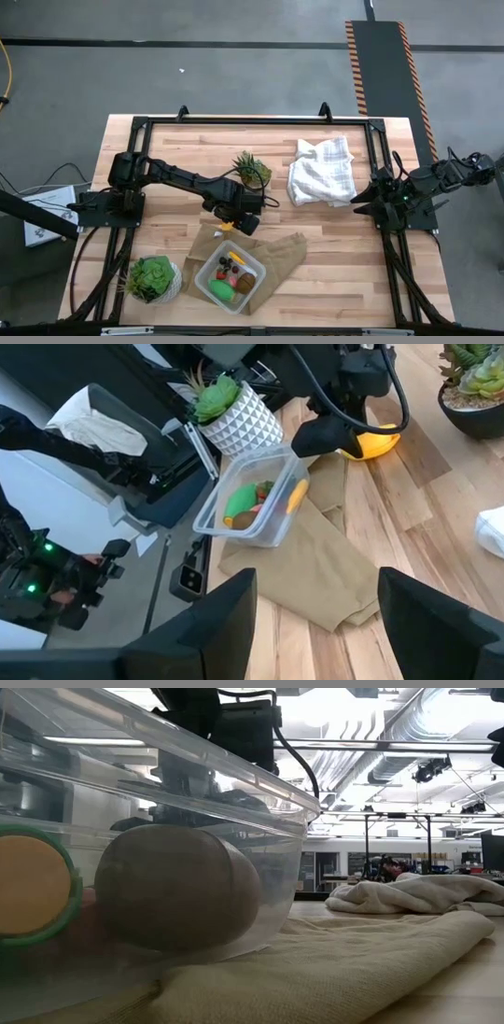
Q: left or right to line up w/ the banana at <370, 444>?
A: Right
